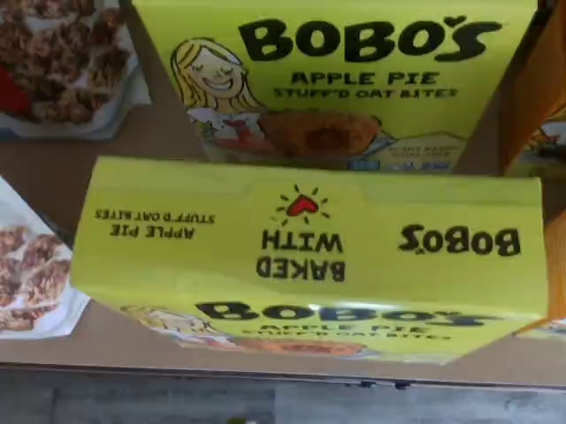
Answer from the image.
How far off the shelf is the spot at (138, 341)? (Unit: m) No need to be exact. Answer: 0.00 meters
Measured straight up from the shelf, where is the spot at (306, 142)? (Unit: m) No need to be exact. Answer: 0.04 meters
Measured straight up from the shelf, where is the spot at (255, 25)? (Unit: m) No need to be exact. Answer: 0.14 meters
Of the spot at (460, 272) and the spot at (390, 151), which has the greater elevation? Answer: The spot at (460, 272)
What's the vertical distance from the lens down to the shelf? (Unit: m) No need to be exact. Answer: 0.32 meters
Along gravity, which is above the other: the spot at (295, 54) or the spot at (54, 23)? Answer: The spot at (295, 54)
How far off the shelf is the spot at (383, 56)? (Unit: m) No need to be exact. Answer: 0.12 meters
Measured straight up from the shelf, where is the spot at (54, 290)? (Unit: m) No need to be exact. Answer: 0.05 meters
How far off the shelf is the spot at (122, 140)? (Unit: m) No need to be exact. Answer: 0.00 meters
